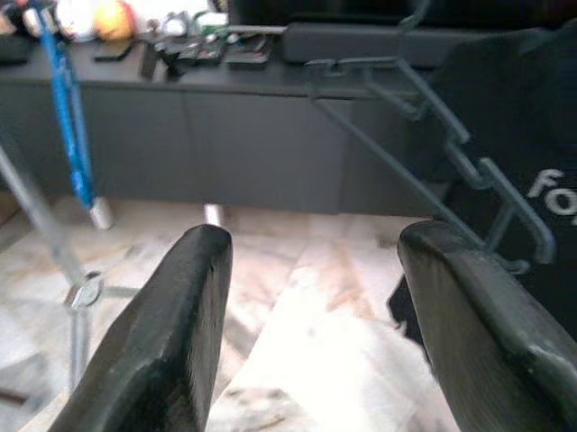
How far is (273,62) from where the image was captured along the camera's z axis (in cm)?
92.9

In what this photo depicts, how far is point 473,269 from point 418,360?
0.961 meters

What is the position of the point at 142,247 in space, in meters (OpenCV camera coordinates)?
(-0.478, 0.105, 1.192)

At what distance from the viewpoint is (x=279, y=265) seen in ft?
3.750

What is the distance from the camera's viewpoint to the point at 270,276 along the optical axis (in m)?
1.109

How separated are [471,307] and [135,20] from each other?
1.288 meters

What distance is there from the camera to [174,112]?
2.829 ft

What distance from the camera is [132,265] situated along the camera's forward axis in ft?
3.712

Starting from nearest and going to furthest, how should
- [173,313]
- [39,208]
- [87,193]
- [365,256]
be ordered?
[173,313] → [87,193] → [39,208] → [365,256]

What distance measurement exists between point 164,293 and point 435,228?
0.064 m

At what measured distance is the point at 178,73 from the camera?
86.6cm

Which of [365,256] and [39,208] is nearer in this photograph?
[39,208]

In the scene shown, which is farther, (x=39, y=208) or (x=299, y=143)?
(x=299, y=143)

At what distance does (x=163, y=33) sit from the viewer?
1082 mm

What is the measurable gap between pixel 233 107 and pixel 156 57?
0.206 m

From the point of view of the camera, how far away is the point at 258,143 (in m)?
0.890

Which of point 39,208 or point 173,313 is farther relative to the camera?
point 39,208

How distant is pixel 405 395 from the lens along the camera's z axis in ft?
2.793

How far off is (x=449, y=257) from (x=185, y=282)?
0.052m

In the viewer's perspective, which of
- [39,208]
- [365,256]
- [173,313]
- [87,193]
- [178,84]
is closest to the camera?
[173,313]

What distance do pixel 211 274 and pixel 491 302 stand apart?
5.1cm

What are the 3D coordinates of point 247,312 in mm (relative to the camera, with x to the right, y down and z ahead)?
(-118, 271, 1015)

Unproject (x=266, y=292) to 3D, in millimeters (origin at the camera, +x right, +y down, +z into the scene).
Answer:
(-69, 224, 1065)
